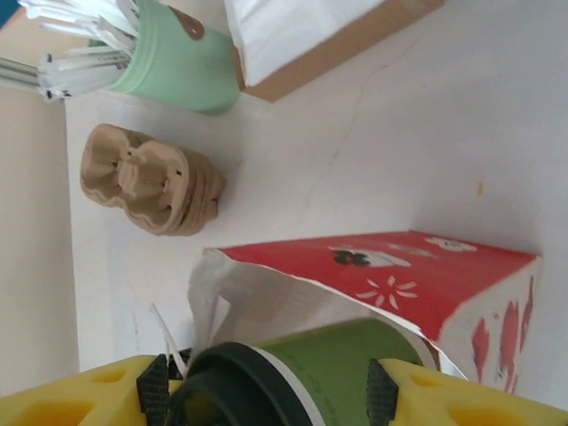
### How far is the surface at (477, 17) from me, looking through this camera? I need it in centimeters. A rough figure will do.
approximately 37 centimeters

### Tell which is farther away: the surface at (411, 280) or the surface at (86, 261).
the surface at (86, 261)

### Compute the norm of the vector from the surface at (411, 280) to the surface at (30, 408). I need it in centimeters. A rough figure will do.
approximately 15 centimeters

